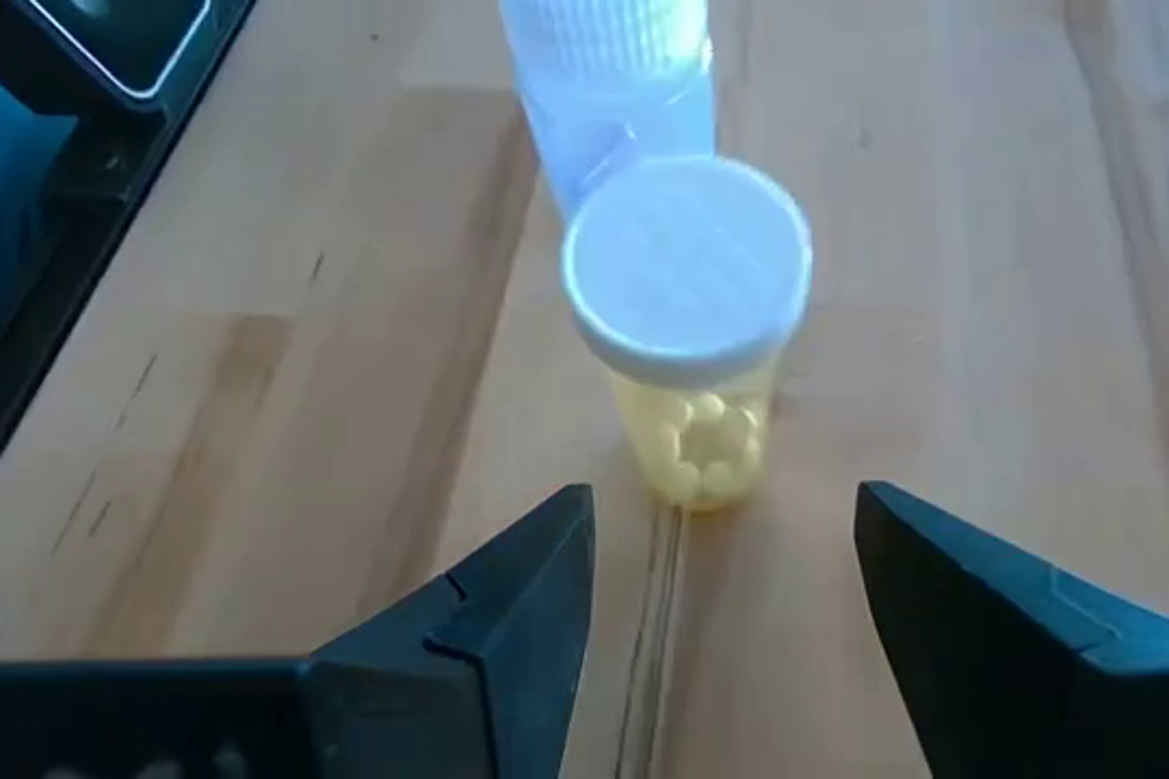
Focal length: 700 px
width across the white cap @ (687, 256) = 2.6 centimetres
